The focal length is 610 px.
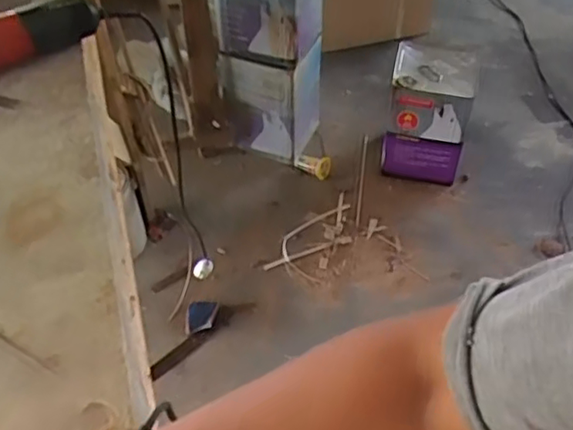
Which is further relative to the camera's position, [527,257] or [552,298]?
[527,257]

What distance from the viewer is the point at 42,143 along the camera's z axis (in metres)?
0.797

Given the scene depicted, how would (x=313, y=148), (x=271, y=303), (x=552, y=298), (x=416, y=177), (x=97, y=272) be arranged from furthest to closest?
1. (x=313, y=148)
2. (x=416, y=177)
3. (x=271, y=303)
4. (x=97, y=272)
5. (x=552, y=298)

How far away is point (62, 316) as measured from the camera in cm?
62.1

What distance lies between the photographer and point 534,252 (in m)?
1.622

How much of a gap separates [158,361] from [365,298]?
0.535 metres

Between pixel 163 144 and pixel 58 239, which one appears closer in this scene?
pixel 58 239

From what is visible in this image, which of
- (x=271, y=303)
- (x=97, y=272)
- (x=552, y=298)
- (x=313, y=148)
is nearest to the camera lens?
(x=552, y=298)

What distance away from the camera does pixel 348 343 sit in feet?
1.189

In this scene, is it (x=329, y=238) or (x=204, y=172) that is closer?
(x=329, y=238)

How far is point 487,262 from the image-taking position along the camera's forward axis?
162.9cm

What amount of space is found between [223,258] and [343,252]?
333 millimetres

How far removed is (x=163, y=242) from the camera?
5.735 feet

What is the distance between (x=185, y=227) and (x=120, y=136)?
0.374 meters

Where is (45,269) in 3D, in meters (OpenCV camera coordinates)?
(-0.244, 0.055, 0.655)

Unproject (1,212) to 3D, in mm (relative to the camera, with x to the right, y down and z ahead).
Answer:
(-313, -3, 715)

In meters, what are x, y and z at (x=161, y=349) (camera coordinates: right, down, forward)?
(-0.299, 0.326, 1.525)

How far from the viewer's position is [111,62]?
1.409 metres

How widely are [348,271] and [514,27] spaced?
1465mm

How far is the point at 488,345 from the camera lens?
296 mm

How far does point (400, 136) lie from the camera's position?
5.769ft

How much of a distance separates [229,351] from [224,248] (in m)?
0.364

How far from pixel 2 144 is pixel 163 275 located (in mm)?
916
